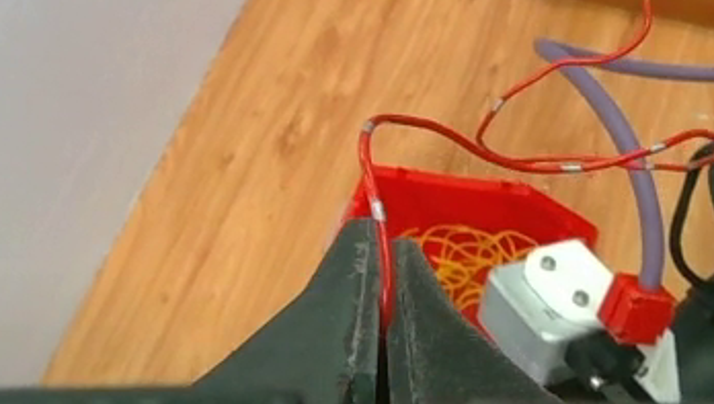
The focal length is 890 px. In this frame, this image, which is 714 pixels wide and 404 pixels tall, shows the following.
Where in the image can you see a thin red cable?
[468, 136]

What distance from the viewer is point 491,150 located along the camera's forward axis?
2.475ft

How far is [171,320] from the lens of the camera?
81.8 centimetres

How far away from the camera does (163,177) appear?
2.998 ft

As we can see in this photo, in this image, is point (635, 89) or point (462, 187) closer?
point (462, 187)

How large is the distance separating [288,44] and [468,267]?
362mm

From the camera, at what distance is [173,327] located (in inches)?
32.01

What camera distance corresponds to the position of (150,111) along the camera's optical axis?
0.916 m

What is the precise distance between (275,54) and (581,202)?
0.387 meters

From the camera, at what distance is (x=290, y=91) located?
898 mm

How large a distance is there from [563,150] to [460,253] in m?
0.123

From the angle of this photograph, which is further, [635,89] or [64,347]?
[64,347]

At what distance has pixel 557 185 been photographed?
713 mm

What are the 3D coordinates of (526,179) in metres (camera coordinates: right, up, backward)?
(0.140, 0.019, -0.726)

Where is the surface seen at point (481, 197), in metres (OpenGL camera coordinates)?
(0.093, 0.004, -0.663)

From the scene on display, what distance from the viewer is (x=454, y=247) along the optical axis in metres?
0.707

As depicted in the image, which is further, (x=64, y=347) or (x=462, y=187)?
(x=64, y=347)

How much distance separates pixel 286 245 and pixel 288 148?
0.347 ft
